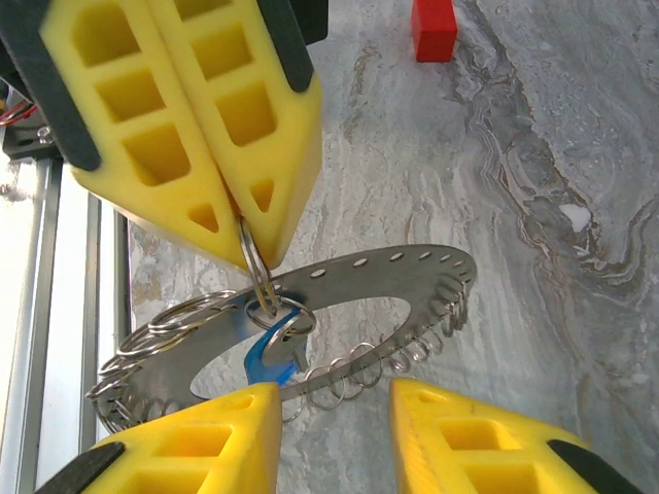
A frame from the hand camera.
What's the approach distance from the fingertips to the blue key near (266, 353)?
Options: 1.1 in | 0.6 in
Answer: 1.1 in
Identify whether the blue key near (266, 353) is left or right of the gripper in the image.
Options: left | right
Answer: left
